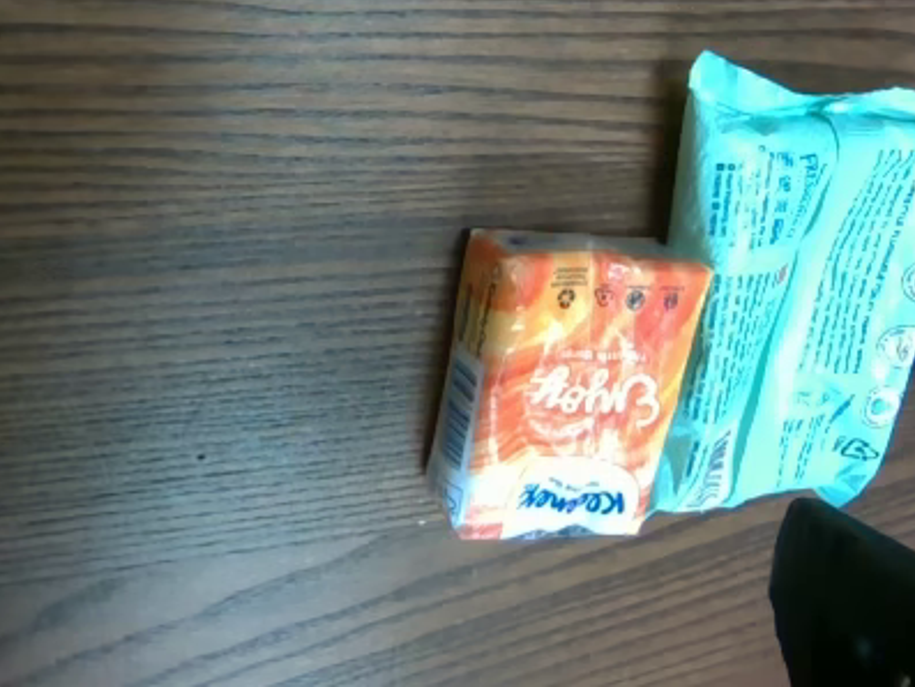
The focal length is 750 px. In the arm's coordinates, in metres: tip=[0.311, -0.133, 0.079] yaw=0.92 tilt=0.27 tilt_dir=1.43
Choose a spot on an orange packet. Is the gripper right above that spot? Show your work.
Orange packet: at (577, 303)
Going straight down, the gripper lands at: (277, 300)
Gap right in the picture ≈ 0.063 m
Gap up in the picture ≈ 0.004 m
Picture right, in the arm's axes = (cos(yaw), sin(yaw)) = (cos(0.92), sin(0.92)) = (0.606, 0.796)
Picture up, in the arm's axes = (-sin(yaw), cos(yaw)) = (-0.796, 0.606)
Move = gap right · picture right + gap up · picture up = 0.063 · (0.606, 0.796) + 0.004 · (-0.796, 0.606) = (0.035, 0.053) m
Target = tip + move = (0.311, -0.133) + (0.035, 0.053) = (0.346, -0.080) m
Distance to move = √(0.035² + 0.053²) = 0.064 m
Lined up (within 0.02 m)? 0.064 ≥ 0.02, so no
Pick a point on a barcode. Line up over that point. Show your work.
Barcode: at (464, 386)
Going straight down, the gripper lands at: (277, 300)
Gap right in the picture ≈ 0.042 m
Gap up in the picture ≈ -0.019 m
Picture right, in the arm's axes = (cos(yaw), sin(yaw)) = (cos(0.92), sin(0.92)) = (0.606, 0.796)
Picture up, in the arm's axes = (-sin(yaw), cos(yaw)) = (-0.796, 0.606)
Move = gap right · picture right + gap up · picture up = 0.042 · (0.606, 0.796) + (-0.019) · (-0.796, 0.606) = (0.041, 0.022) m
Target = tip + move = (0.311, -0.133) + (0.041, 0.022) = (0.352, -0.111) m
Distance to move = √(0.041² + 0.022²) = 0.047 m
Lined up to begin with (within 0.02 m)? 0.047 ≥ 0.02, so no
